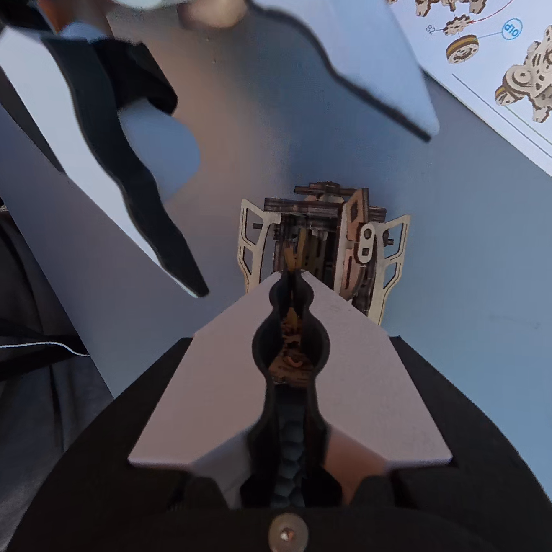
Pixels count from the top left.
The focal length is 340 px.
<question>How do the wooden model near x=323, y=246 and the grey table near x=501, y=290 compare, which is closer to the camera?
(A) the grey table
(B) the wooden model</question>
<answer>B</answer>
